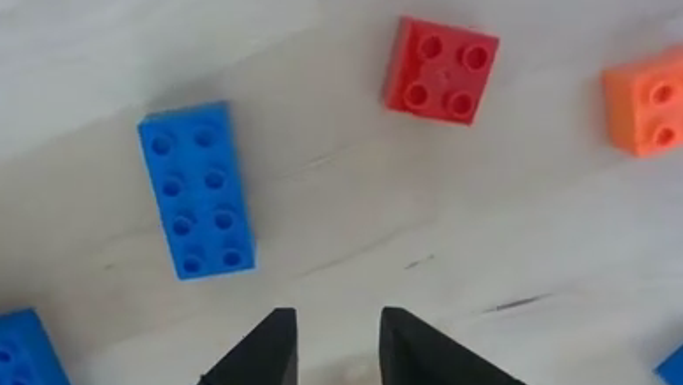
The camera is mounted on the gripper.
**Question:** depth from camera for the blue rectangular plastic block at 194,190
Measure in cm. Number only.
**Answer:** 21.1

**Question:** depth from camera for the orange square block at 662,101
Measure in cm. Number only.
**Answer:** 22.6

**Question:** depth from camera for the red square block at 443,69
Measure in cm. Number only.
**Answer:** 20.8

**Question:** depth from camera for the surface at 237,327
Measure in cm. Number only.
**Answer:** 25.7

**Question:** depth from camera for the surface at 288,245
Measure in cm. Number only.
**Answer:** 24.5

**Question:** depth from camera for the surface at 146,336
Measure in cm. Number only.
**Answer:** 25.2

